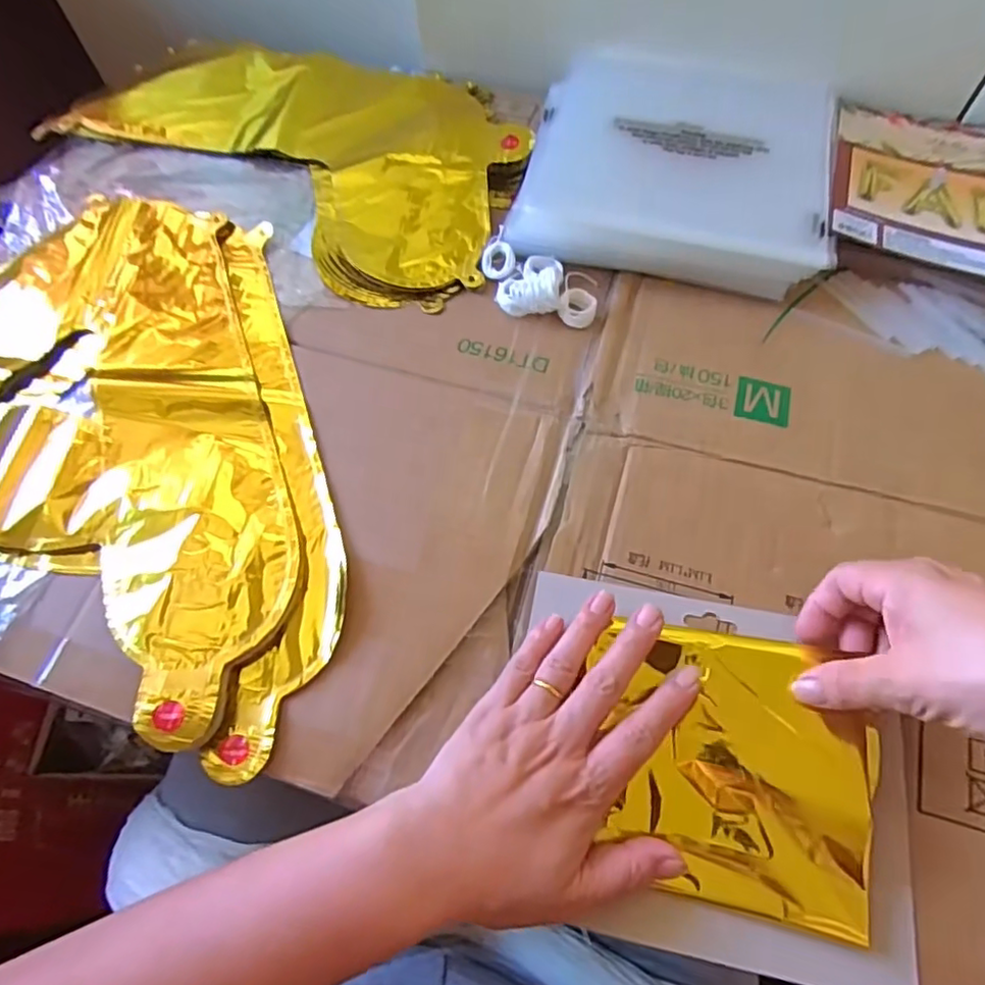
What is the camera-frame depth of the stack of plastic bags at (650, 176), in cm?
48.2
